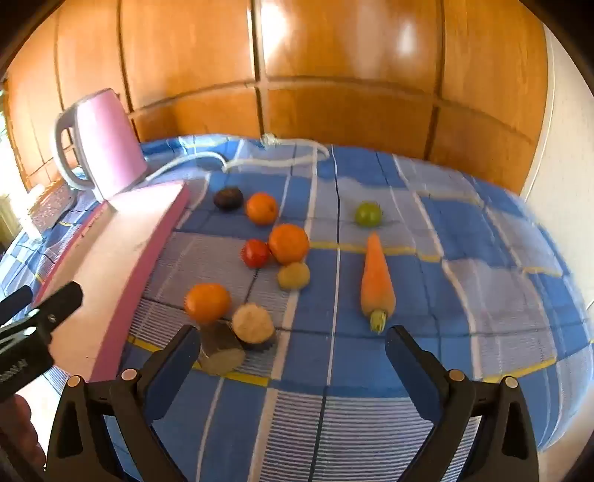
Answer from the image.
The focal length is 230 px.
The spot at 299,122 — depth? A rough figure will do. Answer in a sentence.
The camera sees the spot at 299,122 at a depth of 17 inches.
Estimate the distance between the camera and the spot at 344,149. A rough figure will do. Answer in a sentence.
From the lens, the spot at 344,149 is about 16 inches away.
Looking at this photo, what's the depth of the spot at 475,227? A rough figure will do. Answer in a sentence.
The camera is separated from the spot at 475,227 by 10 inches.
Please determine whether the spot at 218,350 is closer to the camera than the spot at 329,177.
Yes
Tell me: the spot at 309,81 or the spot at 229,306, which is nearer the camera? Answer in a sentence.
Of the spot at 309,81 and the spot at 229,306, the lower depth value goes to the spot at 229,306.
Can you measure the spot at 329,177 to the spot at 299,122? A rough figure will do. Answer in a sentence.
Measured in 3D, the distance from the spot at 329,177 to the spot at 299,122 is 8 inches.
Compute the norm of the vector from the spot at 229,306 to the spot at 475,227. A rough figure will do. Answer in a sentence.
The distance from the spot at 229,306 to the spot at 475,227 is 14 inches.
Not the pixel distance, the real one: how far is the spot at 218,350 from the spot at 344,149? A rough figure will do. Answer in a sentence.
A straight line from the spot at 218,350 to the spot at 344,149 would be 17 inches long.
